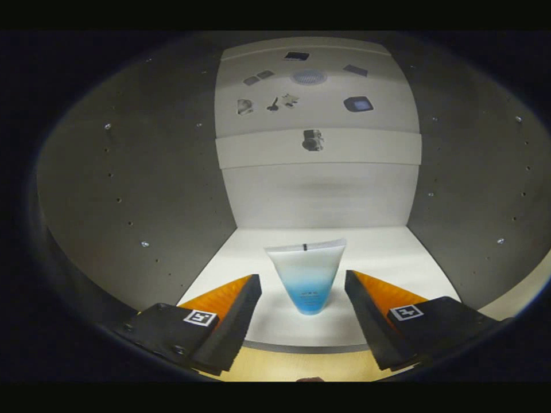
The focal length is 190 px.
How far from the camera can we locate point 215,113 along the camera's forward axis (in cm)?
36.3

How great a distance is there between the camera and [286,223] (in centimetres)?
43.9

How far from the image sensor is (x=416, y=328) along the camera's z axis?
0.049 m

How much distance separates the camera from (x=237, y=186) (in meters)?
0.425

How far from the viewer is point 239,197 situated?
436mm

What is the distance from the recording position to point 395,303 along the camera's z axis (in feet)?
0.273

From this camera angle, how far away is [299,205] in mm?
416

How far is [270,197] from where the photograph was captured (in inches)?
16.60

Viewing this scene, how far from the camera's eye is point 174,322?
69mm
